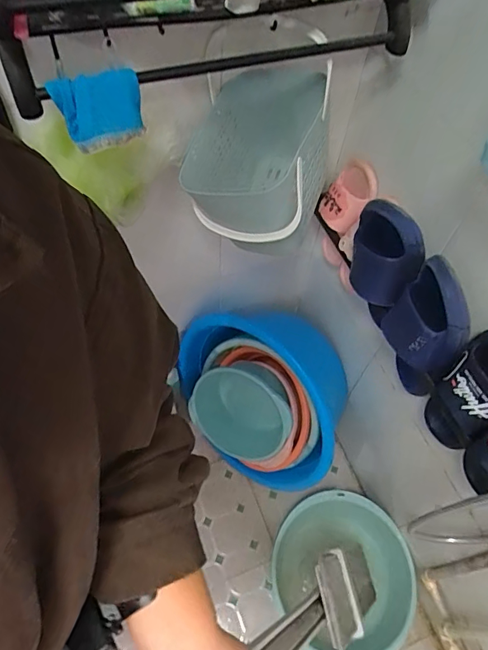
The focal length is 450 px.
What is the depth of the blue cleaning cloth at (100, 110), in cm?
49.0
